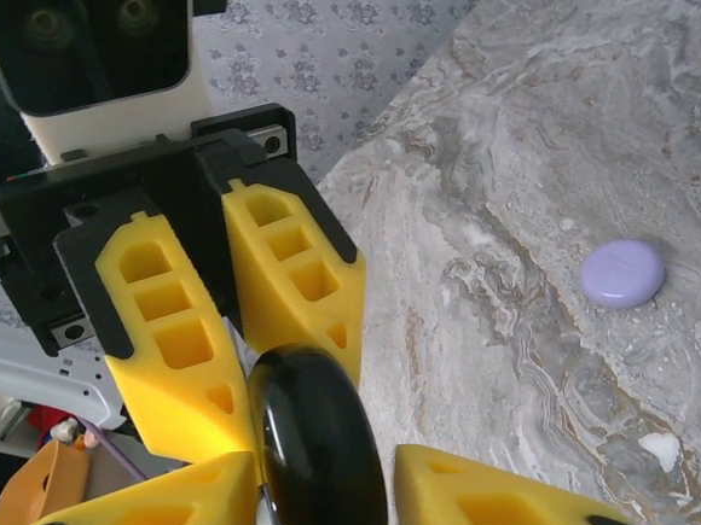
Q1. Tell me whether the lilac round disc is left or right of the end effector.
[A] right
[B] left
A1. [A] right

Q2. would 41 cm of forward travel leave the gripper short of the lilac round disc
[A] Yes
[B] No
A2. [B] No

